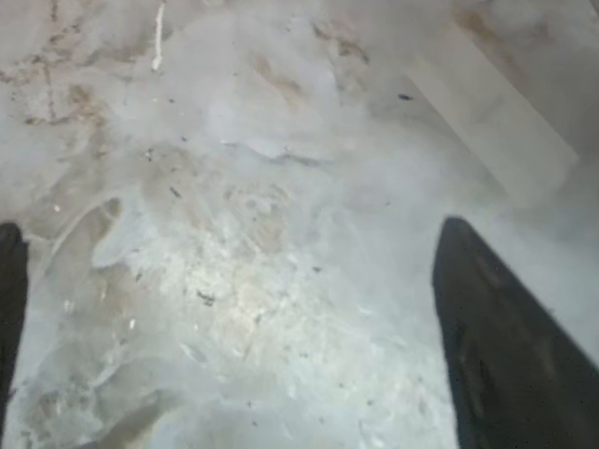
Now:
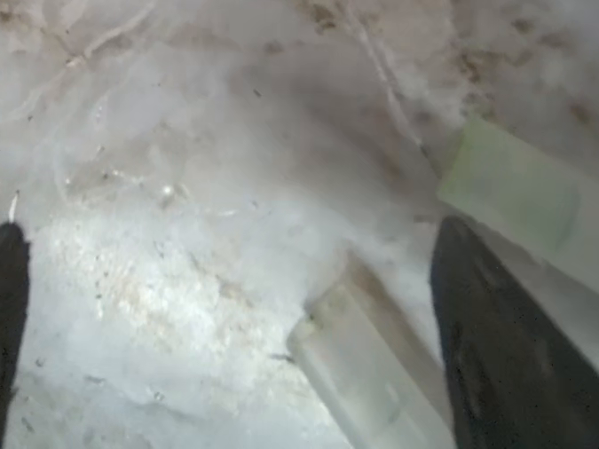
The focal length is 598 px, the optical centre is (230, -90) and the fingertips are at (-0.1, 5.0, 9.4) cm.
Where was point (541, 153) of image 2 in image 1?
out of view
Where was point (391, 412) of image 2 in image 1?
[485, 110]
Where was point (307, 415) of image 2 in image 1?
[418, 142]
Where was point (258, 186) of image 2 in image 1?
out of view
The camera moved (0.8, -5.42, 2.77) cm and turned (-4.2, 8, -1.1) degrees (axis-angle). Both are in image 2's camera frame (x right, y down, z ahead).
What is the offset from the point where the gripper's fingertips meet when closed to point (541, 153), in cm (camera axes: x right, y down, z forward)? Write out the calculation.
Match in image 1: out of view, so can't triangulate
Depth by eye ≈ 10.2 cm
Right of the camera ≈ 5.3 cm
Down from the camera ≈ 3.9 cm
Offset = (right, down, depth) - fingertips = (5.3, 3.9, 10.2) - (-0.1, 5.0, 9.4) = (5.4, -1.1, 0.8) cm
Between the fingers? no
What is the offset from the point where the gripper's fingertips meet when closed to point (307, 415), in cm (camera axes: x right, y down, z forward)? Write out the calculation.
Match in image 1: (418, 142)
Lens distortion: small
Corrected for the turn = (418, 142) rotated by (4.2, -8, 1.1) degrees = (322, 89)
Disparity in y = 89 - 415 = -326 px
Pixels from centre = 89 - (-90) = 179 px
Depth = (focal length × move down - pixels from centre × move ahead) / disparity = (598 × (-5.42) - 179 × 2.77) / (-326) = (-3241.16 - 495.83) / (-326) = -3736.99 / (-326) = 11.5 cm
Right of the camera ≈ 1.5 cm
Down from the camera ≈ 9.1 cm
Offset = (right, down, depth) - fingertips = (1.5, 9.1, 11.5) - (-0.1, 5.0, 9.4) = (1.6, 4.1, 2.1) cm
Between the fingers? no
